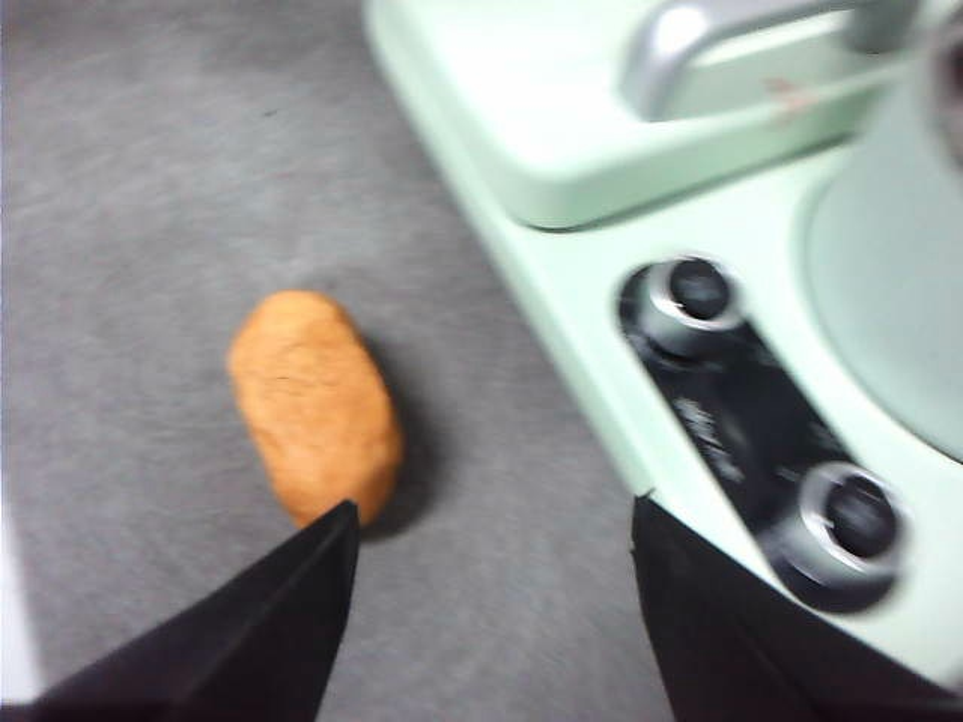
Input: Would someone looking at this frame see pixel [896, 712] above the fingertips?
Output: No.
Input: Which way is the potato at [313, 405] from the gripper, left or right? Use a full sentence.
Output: With the gripper as reference, the potato at [313, 405] sits to the left.
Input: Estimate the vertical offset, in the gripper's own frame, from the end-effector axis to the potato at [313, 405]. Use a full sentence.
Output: The gripper's vertical error to the potato at [313, 405], expressed in its own frame, is 2.8 cm down.
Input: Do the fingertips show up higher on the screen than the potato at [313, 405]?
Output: No.
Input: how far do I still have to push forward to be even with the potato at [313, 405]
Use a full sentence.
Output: Measured along the approach axis, the fingertips are short of the potato at [313, 405] by 10.9 cm.
